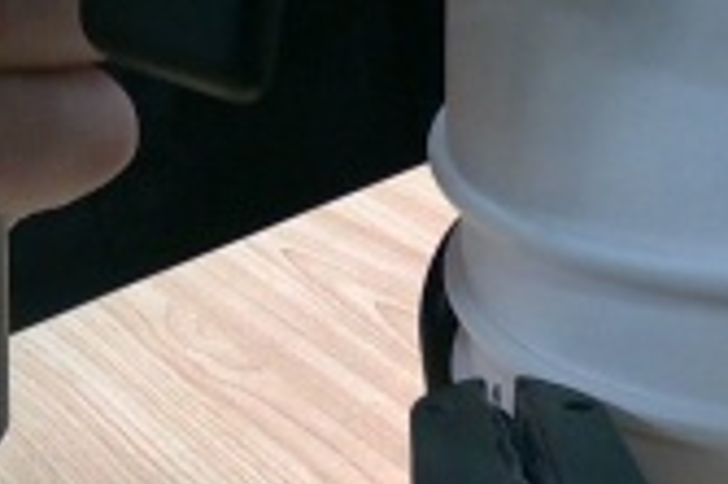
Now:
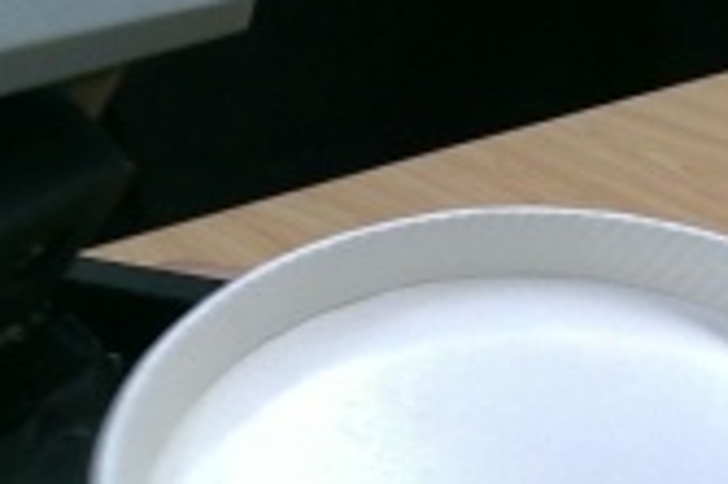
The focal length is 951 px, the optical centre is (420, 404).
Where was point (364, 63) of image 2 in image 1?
[132, 106]
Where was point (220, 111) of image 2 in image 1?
out of view
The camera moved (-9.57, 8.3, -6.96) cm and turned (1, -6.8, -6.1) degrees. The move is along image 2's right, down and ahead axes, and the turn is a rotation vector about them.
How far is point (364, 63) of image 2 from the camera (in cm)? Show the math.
In image 1: (132, 106)
Lens distortion: small
With the camera's turn undone = (132, 106) rotated by (-1, 6.8, 6.1) degrees = (283, 110)
Shift in x = 283 - 364 = -81 px
Pixels from centre = 283 - 420 = -137 px
Depth = (focal length · move right - pixels from centre · move ahead) / shift = (951 · (-9.57) - (-137) · (-6.96)) / (-81) = (-9101.07 - 953.52) / (-81) = -10054.59 / (-81) = 124.1 cm
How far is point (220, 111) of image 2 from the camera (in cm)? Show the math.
In image 1: out of view, so can't triangulate
Depth ≈ 118.3 cm
